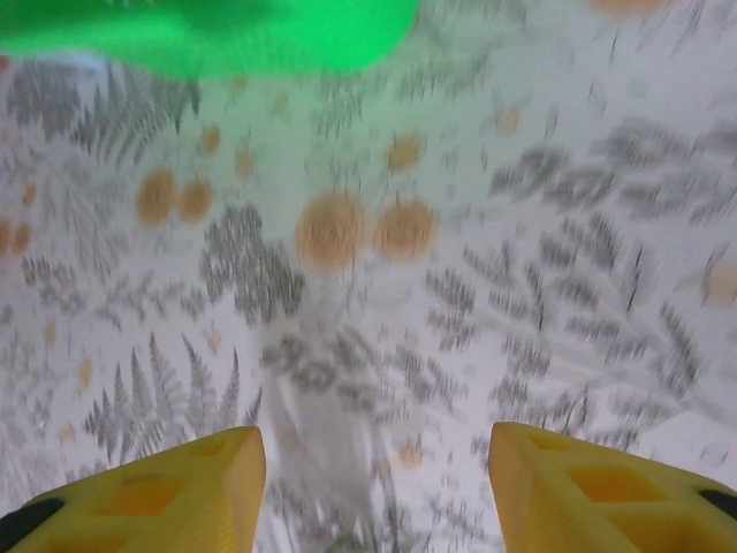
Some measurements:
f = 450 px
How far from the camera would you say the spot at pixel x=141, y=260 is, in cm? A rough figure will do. 30 cm
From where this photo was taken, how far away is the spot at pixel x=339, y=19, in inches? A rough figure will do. 7 in
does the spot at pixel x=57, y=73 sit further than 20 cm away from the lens Yes
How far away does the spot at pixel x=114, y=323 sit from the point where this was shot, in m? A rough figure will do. 0.30 m
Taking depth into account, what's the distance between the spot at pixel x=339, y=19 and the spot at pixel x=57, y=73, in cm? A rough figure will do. 36 cm
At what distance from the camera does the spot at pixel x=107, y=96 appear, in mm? 349 mm
